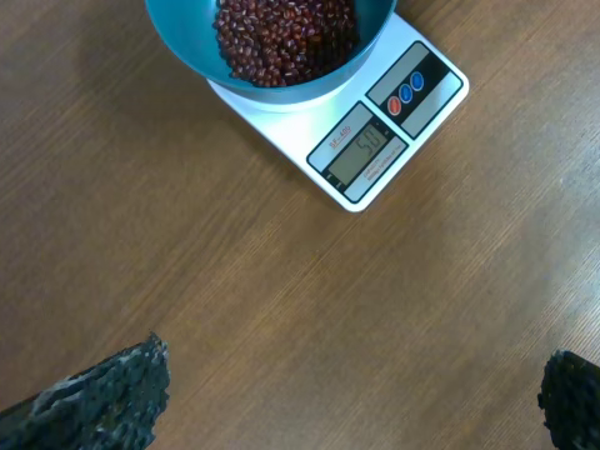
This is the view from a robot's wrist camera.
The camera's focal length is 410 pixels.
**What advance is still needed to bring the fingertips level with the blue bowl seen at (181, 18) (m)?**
0.251 m

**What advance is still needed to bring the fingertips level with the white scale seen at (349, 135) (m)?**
0.261 m

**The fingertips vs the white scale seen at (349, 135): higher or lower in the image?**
lower

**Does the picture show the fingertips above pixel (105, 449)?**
yes

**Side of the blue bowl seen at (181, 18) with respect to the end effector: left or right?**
left

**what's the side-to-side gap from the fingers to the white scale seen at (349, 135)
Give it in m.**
0.010 m to the left

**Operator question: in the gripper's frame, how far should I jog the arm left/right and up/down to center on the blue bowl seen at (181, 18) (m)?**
0.128 m to the left, 0.079 m up

